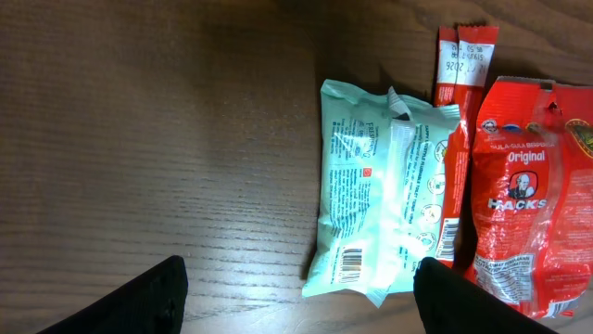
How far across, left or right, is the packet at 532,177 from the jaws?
Right: 13.4 cm.
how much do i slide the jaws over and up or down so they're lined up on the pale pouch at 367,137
Right: 3.7 cm and up: 1.6 cm.
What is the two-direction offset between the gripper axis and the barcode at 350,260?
Right: 3.2 cm and down: 5.6 cm.
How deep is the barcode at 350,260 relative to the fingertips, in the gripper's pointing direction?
6.6 cm.
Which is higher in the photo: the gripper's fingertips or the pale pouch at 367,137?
The pale pouch at 367,137.
